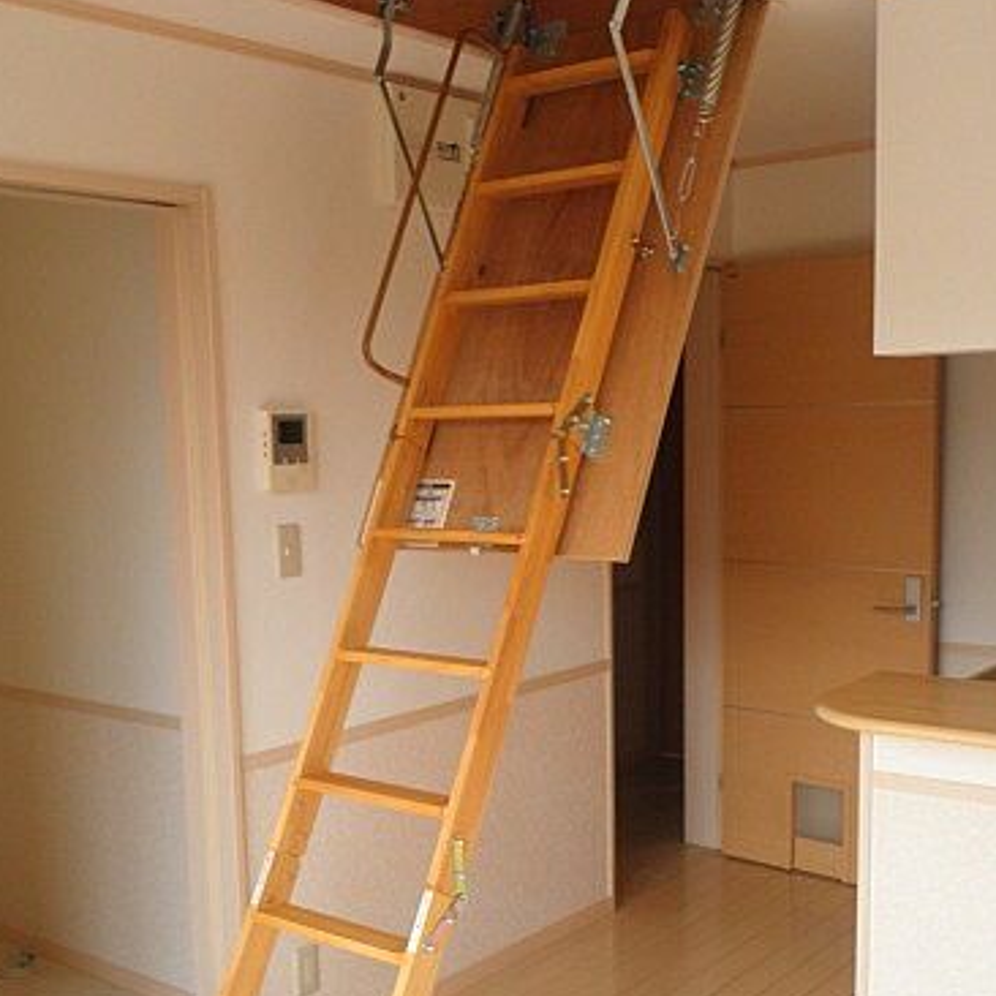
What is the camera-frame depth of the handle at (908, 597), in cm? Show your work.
Edge pixels: (872, 606), (932, 605)
True size across the line of sight ≈ 18.0 cm
Apparent size = √((932 − 872)² + (606 − 605)²) = 60 px
Focal length ≈ 1310 px
Depth = focal length × true size ÷ apparent size = 1310 × 18.0 ÷ 60 = 393.0 cm
